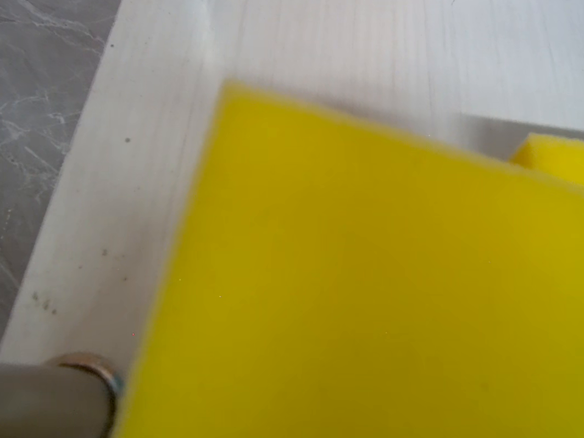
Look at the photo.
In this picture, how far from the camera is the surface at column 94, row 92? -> 14.2 cm.
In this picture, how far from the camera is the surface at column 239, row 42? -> 14.8 cm.
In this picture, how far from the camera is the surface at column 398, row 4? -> 15.3 cm.
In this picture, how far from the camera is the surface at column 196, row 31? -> 15.0 cm.
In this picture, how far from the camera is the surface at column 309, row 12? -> 15.2 cm.
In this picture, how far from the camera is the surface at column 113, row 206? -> 12.7 cm.
